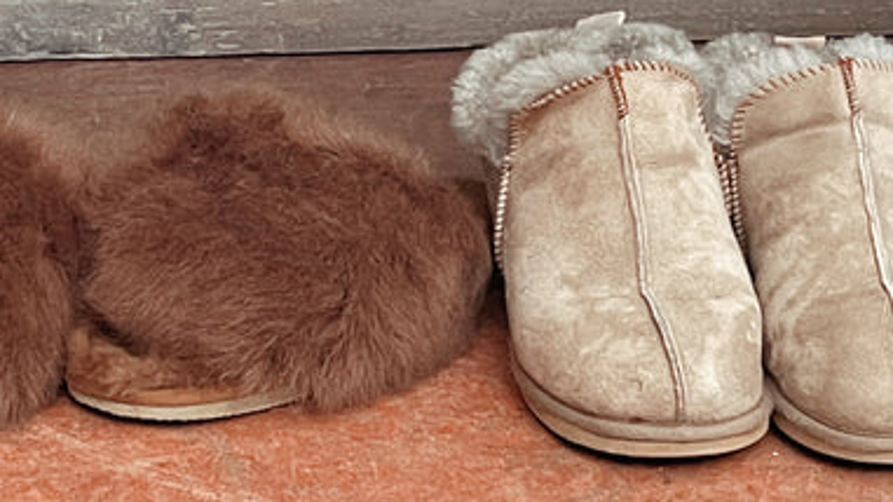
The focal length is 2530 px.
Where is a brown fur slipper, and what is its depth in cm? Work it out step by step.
Position in the image: (273, 266)
Edge pixels: (85, 289), (484, 238)
Size in pixels = √((484 − 85)² + (289 − 238)²) = 402 px
Real size ≈ 15.8 cm
Depth = focal length × real size ÷ size in pixels = 2530 × 15.8 ÷ 402 = 99.4 cm
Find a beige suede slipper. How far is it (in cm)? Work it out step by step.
Position in the image: (617, 240)
Edge pixels: (551, 34), (678, 456)
Size in pixels = √((678 − 551)² + (456 − 34)²) = 441 px
Real size ≈ 17.1 cm
Depth = focal length × real size ÷ size in pixels = 2530 × 17.1 ÷ 441 = 98.1 cm
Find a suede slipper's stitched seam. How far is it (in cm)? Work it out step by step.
Position in the image: (645, 240)
Edge pixels: (612, 66), (683, 418)
Size in pixels = √((683 − 612)² + (418 − 66)²) = 359 px
Real size ≈ 14.0 cm
Depth = focal length × real size ÷ size in pixels = 2530 × 14.0 ÷ 359 = 98.7 cm
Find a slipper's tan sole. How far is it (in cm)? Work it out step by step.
Position in the image: (641, 430)
Edge pixels: (526, 404), (755, 442)
Size in pixels = √((755 − 526)² + (442 − 404)²) = 232 px
Real size ≈ 8.7 cm
Depth = focal length × real size ÷ size in pixels = 2530 × 8.7 ÷ 232 = 94.9 cm
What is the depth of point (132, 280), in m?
0.983
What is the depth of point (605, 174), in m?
0.996
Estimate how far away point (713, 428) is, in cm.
93.5
